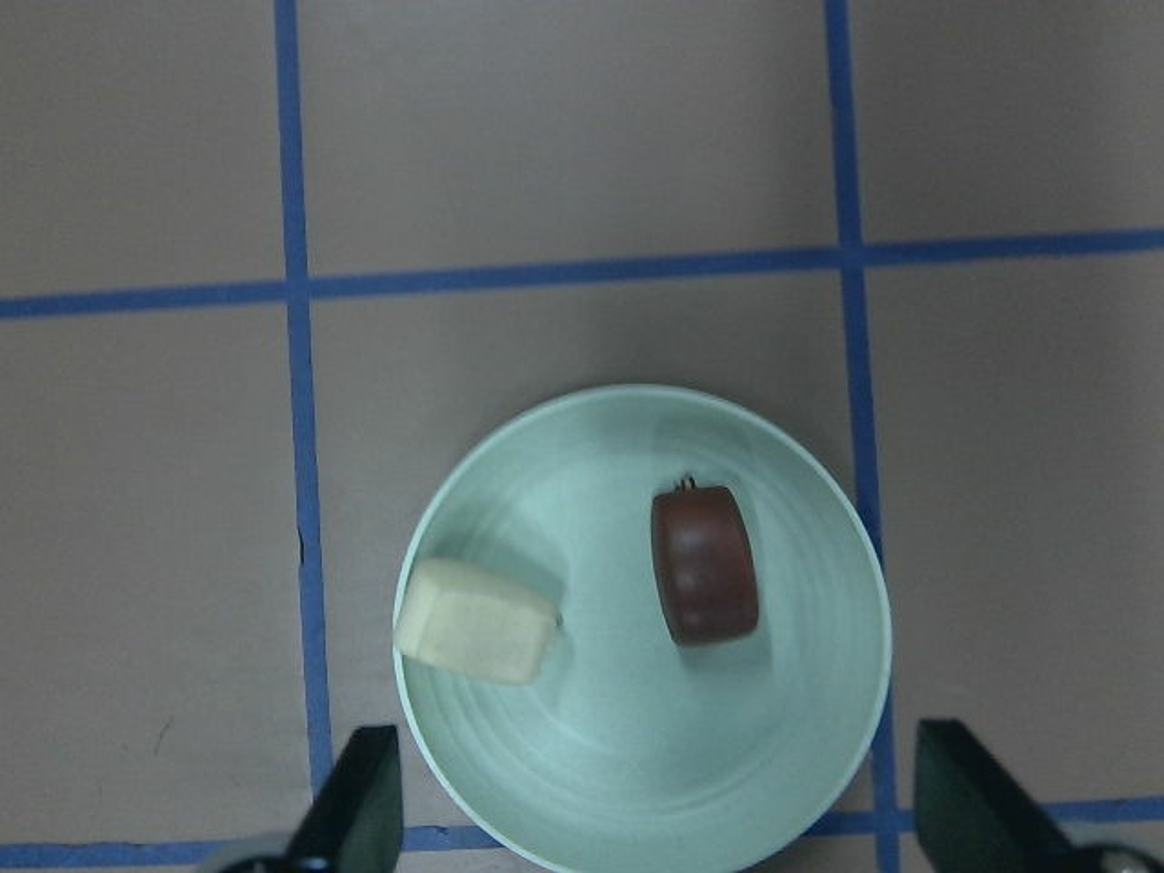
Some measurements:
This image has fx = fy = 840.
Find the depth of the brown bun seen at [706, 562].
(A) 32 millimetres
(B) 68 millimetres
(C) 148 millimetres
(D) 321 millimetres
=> D
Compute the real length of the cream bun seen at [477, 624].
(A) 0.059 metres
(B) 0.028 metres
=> A
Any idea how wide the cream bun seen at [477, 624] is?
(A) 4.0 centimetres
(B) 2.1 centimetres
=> A
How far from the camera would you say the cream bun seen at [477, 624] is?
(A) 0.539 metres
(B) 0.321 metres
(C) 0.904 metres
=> B
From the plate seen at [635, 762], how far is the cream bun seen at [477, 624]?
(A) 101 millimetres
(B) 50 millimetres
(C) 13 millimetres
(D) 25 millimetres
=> A
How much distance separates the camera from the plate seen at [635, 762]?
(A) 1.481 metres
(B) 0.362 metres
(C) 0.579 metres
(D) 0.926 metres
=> B
